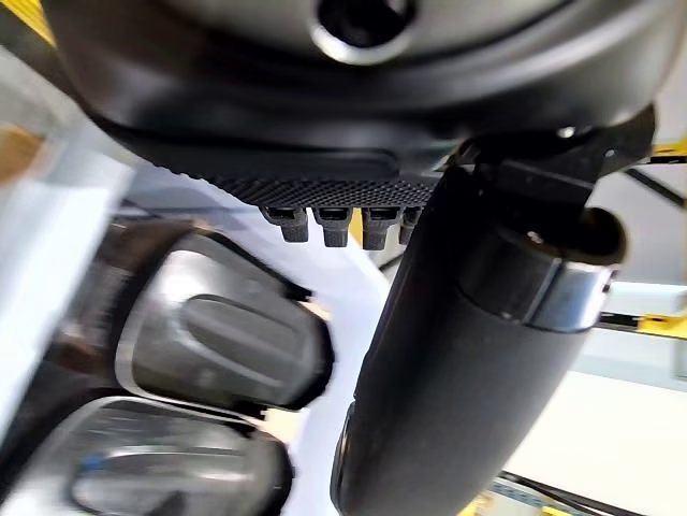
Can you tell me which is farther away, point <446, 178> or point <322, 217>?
point <322, 217>
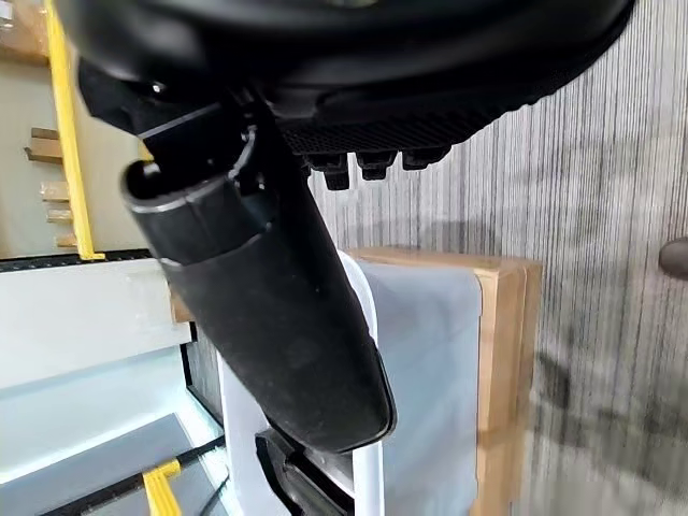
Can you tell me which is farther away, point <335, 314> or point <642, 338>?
point <642, 338>
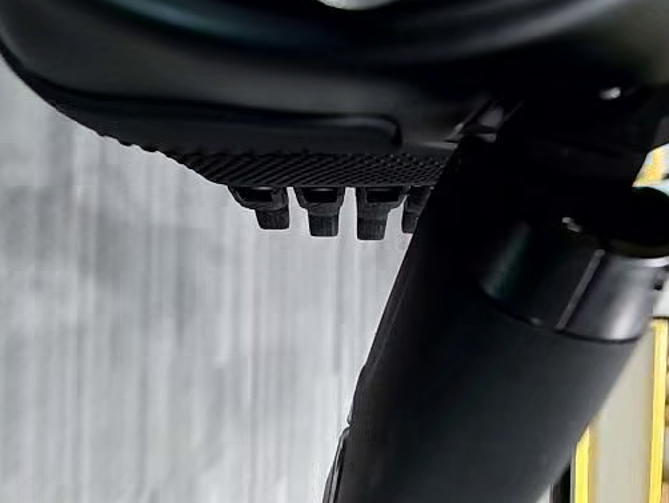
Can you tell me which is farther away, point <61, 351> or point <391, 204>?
point <61, 351>
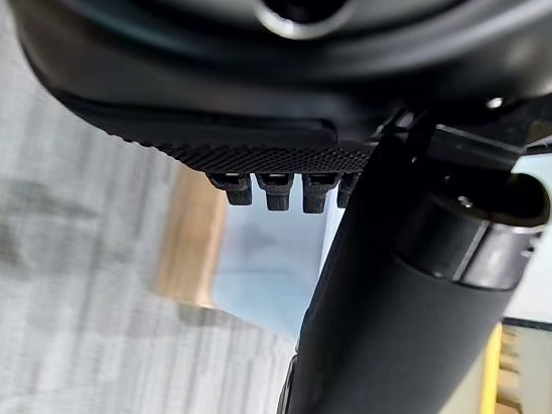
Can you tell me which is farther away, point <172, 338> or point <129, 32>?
point <172, 338>
